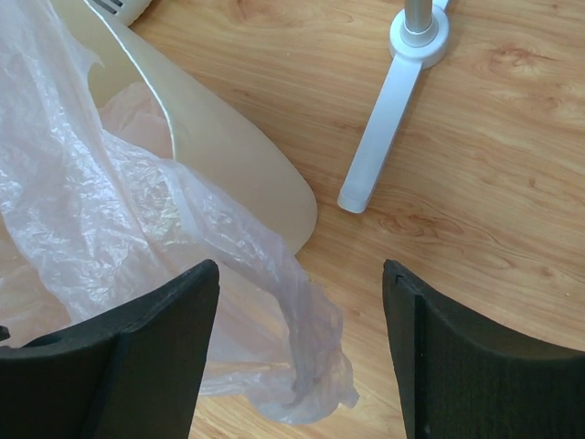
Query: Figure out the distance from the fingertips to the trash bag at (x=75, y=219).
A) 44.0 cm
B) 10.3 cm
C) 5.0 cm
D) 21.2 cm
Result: B) 10.3 cm
